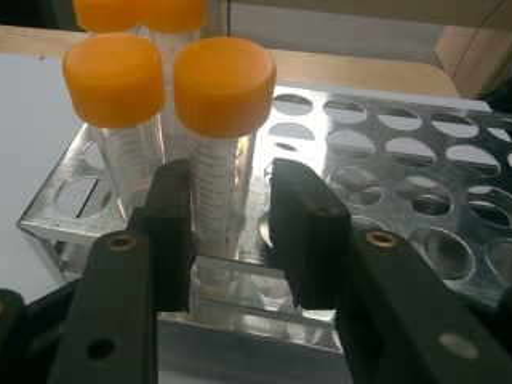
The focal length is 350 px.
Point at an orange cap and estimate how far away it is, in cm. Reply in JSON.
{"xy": [112, 61], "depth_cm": 7.1}
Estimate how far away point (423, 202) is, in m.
0.123
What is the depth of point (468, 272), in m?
0.095
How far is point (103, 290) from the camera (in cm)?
5.7
